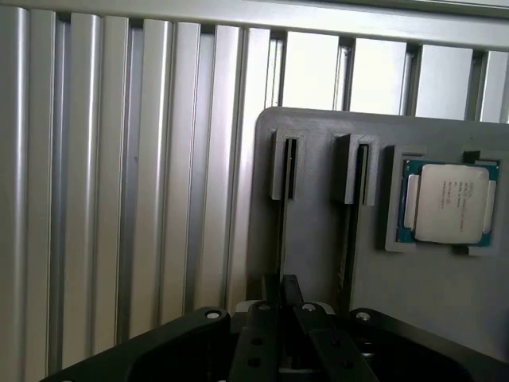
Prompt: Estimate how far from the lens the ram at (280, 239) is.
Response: roughly 17.0 cm

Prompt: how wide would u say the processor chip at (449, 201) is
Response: roughly 5.1 cm

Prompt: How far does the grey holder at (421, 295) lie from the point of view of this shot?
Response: roughly 18.2 cm

